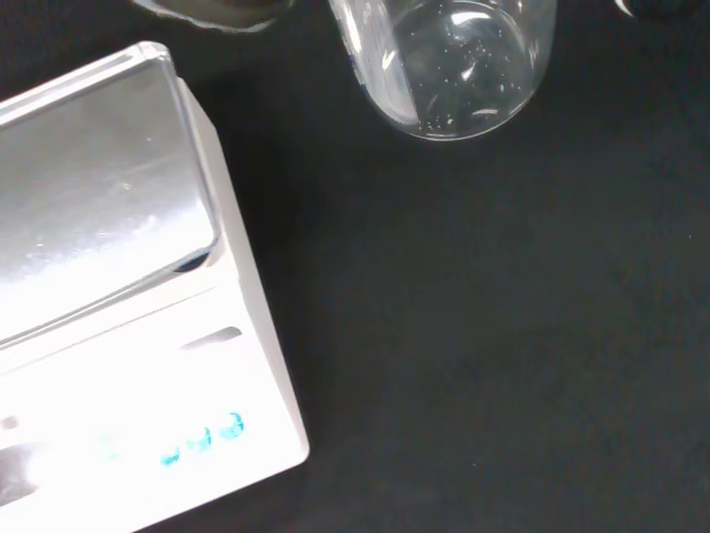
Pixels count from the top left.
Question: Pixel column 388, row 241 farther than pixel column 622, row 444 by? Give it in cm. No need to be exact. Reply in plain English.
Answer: 6 cm behind.

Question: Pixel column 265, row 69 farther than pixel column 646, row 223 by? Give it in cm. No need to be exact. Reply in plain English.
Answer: 8 cm behind.

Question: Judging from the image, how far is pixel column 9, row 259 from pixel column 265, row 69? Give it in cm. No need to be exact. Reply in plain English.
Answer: ~19 cm

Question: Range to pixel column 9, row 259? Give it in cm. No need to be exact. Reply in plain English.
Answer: Around 35 cm.

